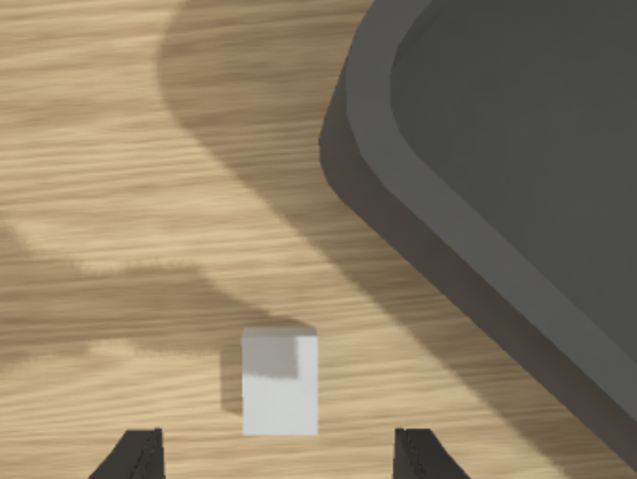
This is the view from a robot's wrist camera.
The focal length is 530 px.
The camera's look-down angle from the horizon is 86°.
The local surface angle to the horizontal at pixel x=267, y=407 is 0°.
